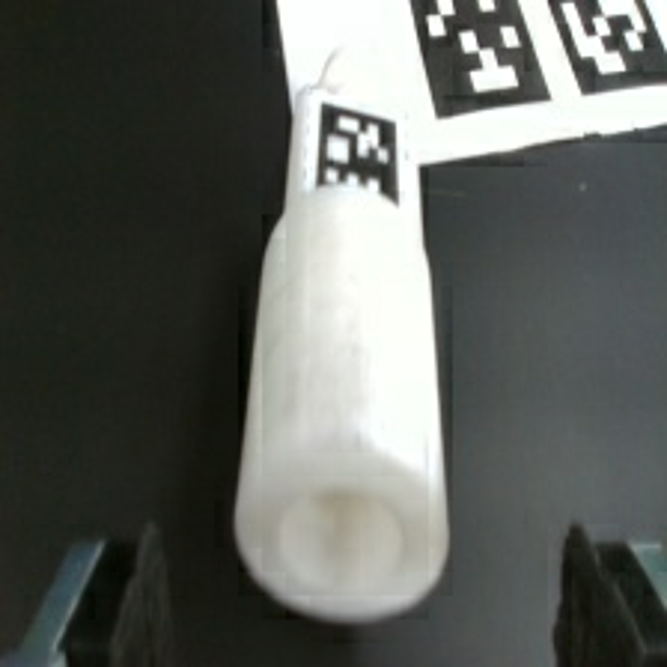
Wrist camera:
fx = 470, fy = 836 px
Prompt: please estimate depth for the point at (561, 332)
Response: 14.9 cm.

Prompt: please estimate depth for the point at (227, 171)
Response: 15.0 cm.

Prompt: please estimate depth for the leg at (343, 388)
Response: 7.9 cm.

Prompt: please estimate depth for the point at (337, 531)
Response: 10.1 cm.

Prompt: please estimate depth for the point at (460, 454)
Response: 13.3 cm.

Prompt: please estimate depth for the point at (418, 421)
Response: 8.3 cm.

